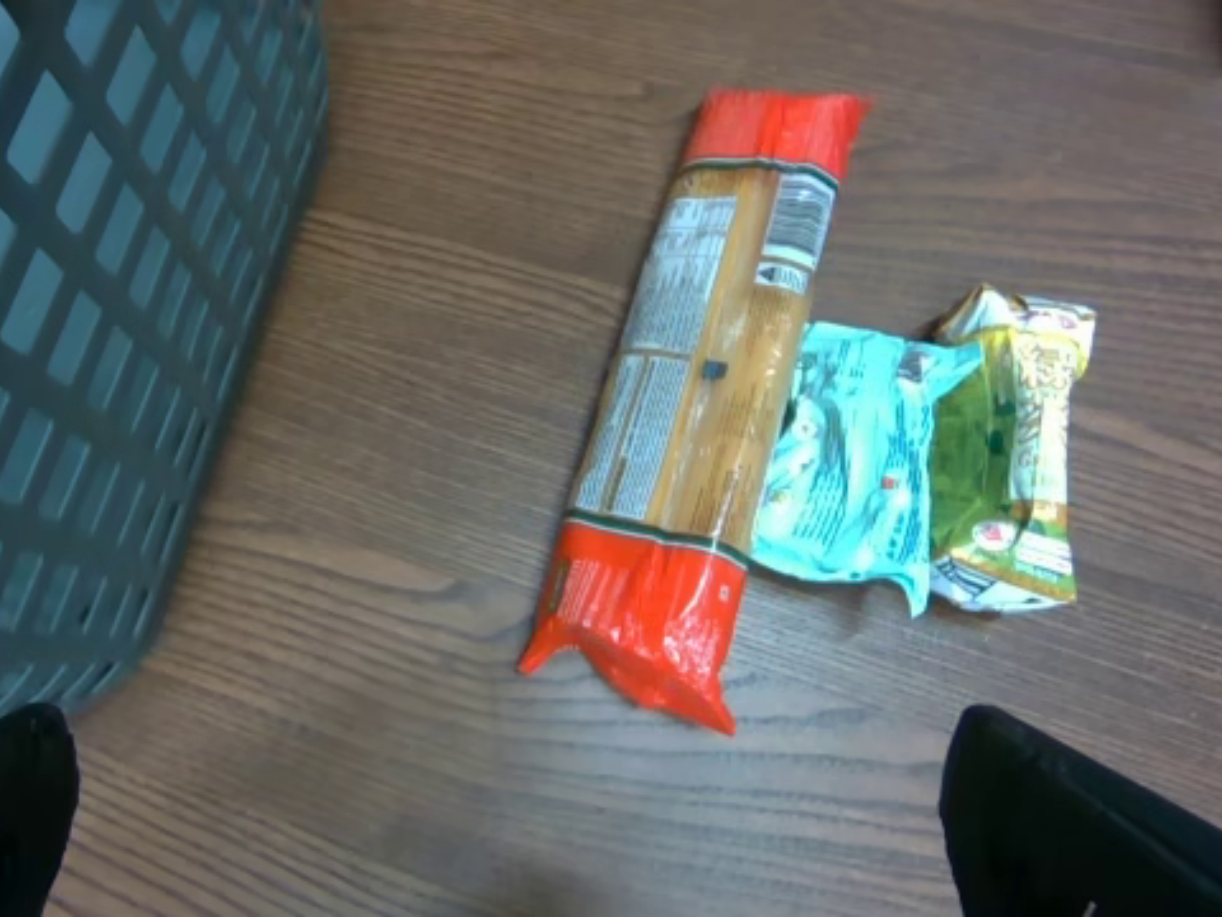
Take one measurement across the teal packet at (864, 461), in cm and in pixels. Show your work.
True size: about 6.0 cm
Endpoints: (777, 442), (926, 476)
Size in the image = sqrt((926 - 777)^2 + (476 - 442)^2) = 153 px
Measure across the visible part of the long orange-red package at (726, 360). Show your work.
True size: about 28.3 cm
Endpoints: (628, 693), (806, 94)
Size in the image = sqrt((806 - 628)^2 + (693 - 94)^2) = 625 px
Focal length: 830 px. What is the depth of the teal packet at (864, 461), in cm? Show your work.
Depth = focal length * true size / size in the image = 830 * 6.0 / 153 = 32.5 cm
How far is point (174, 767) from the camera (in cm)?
35.6
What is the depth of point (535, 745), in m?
0.35
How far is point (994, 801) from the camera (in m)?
0.08
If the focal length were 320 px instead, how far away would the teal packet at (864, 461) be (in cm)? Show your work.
Depth = focal length * true size / size in the image = 320 * 6.0 / 153 = 12.5 cm
